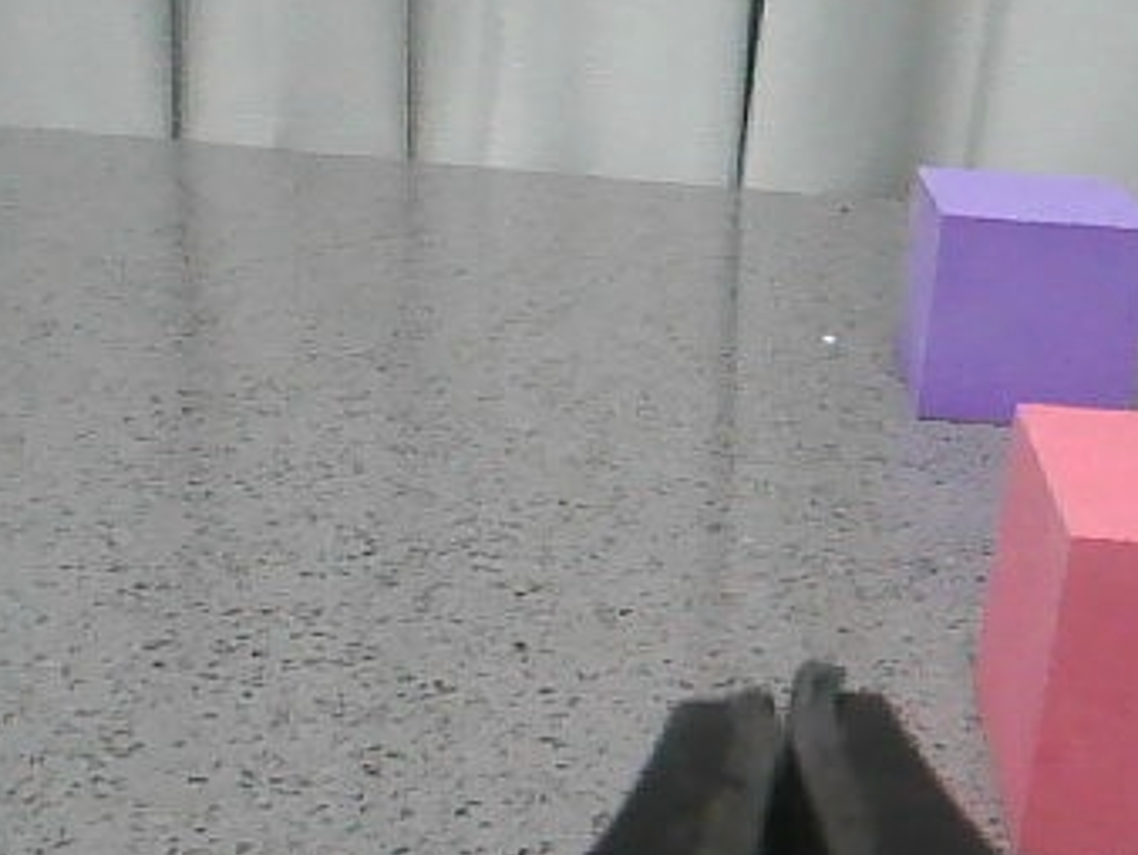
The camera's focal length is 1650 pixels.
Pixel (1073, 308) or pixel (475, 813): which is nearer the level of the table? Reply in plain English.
It's pixel (475, 813).

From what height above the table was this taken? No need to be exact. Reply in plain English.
It's 163 mm up.

